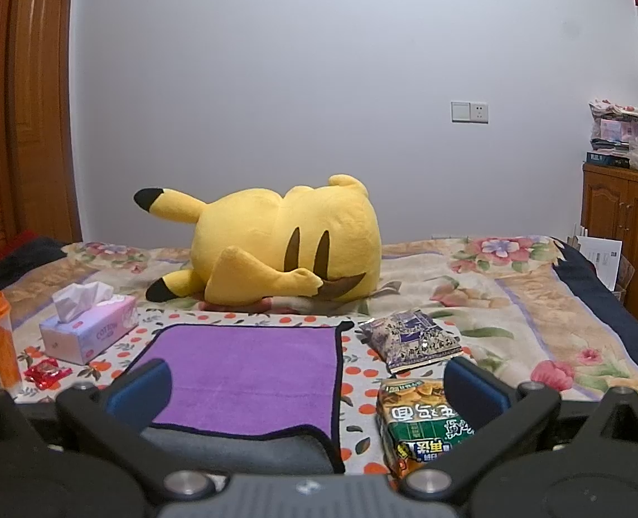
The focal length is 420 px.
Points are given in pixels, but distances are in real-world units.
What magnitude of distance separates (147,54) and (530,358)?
2.059 meters

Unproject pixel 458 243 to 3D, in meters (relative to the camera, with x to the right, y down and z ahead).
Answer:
(0.390, -0.044, 1.113)

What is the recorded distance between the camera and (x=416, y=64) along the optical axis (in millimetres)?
1676

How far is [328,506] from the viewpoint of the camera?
0.051 m

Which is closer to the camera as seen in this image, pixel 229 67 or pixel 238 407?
pixel 238 407

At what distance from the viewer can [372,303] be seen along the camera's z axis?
2.693ft

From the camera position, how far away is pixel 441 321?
69.5 cm

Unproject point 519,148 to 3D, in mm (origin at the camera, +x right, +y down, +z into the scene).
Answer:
(933, -514, 1716)

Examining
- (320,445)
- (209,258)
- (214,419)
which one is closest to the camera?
(320,445)

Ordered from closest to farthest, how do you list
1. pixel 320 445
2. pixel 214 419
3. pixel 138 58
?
1. pixel 320 445
2. pixel 214 419
3. pixel 138 58

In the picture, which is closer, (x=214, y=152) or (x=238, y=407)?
(x=238, y=407)

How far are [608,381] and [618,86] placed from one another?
72.58 inches

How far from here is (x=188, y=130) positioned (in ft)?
6.093

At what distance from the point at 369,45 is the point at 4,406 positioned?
191.4cm

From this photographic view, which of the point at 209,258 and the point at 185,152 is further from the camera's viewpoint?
the point at 185,152

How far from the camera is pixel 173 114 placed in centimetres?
184.2

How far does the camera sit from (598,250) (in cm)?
147.0

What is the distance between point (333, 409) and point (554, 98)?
1.857 meters

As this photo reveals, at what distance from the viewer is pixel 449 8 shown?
1579 mm

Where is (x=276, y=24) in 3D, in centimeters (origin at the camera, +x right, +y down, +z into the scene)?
(-18.9, -108.2, 168.1)

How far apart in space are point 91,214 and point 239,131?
0.974 metres

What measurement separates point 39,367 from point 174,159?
1.583m

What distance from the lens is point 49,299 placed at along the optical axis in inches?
30.81
